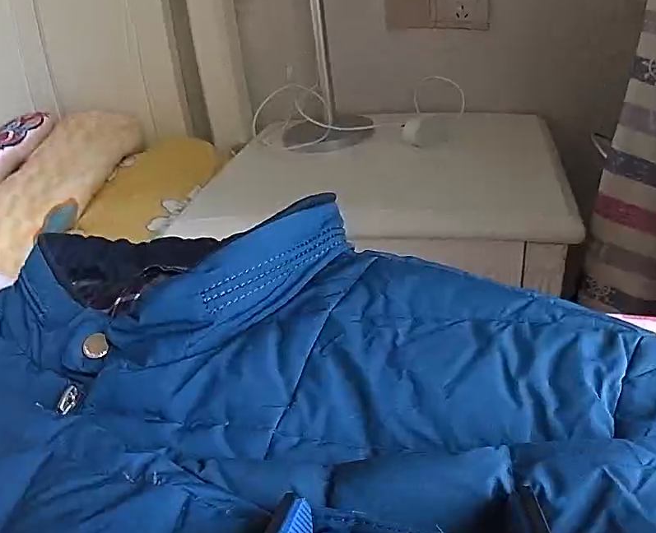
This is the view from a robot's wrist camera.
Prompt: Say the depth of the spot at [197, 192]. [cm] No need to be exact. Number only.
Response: 79

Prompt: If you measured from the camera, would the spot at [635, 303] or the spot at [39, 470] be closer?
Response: spot at [39, 470]

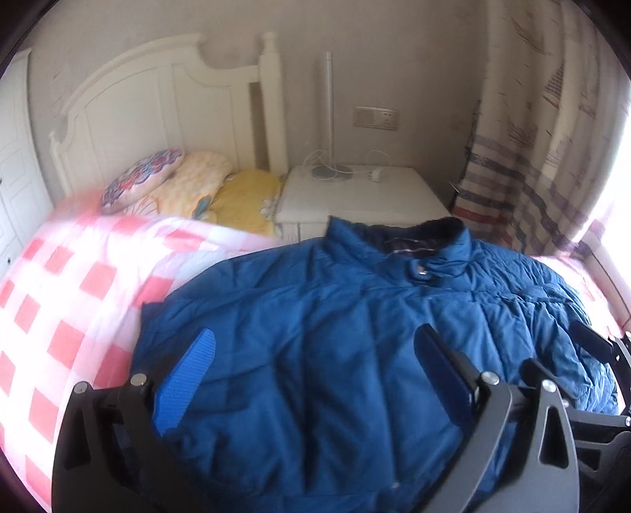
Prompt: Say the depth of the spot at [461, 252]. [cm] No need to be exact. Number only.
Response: 24

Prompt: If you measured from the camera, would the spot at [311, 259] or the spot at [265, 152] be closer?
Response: spot at [311, 259]

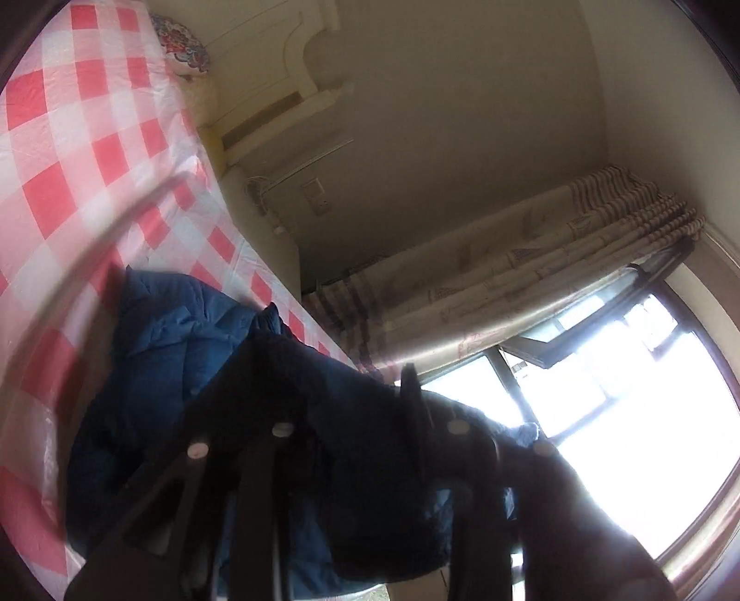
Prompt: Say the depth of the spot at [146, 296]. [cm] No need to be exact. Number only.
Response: 22

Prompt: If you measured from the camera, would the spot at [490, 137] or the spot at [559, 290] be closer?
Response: spot at [559, 290]

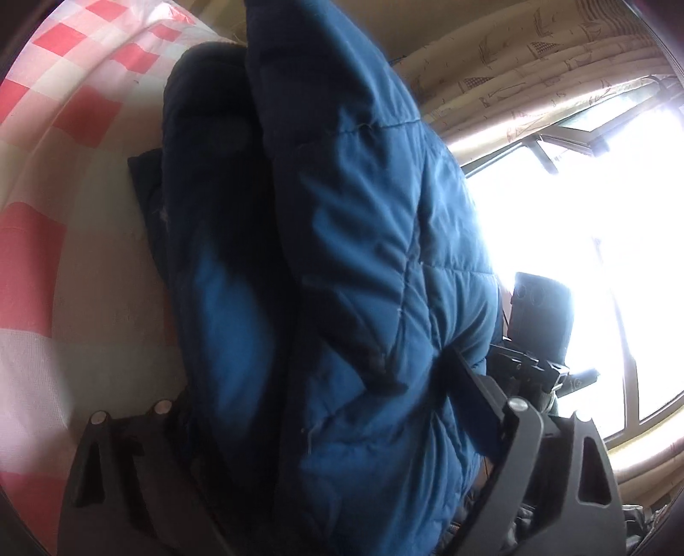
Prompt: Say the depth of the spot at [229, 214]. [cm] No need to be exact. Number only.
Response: 8

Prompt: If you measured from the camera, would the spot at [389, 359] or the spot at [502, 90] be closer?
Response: spot at [389, 359]

